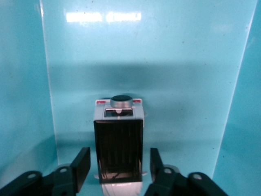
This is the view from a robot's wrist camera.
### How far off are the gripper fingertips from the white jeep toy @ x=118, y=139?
approx. 2.8 centimeters

